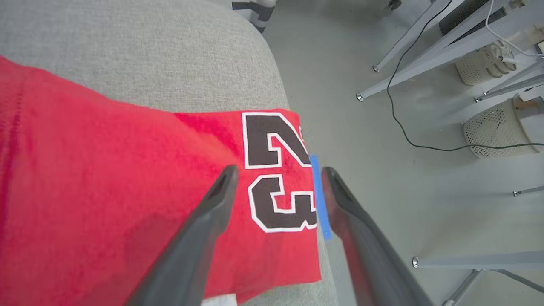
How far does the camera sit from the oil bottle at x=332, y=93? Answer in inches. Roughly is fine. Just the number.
not in frame
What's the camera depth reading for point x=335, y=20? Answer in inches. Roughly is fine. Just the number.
41
